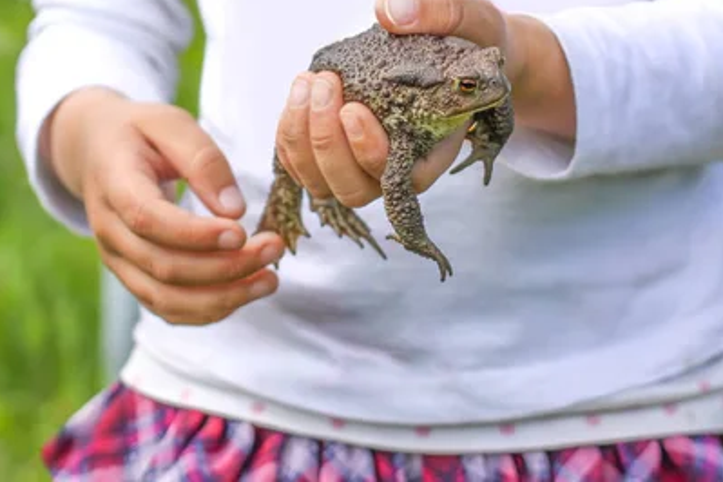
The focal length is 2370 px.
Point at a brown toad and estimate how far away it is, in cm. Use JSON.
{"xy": [410, 124], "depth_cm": 94.6}
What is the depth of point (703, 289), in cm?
111.5
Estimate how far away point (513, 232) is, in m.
1.09
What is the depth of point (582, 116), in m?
1.03
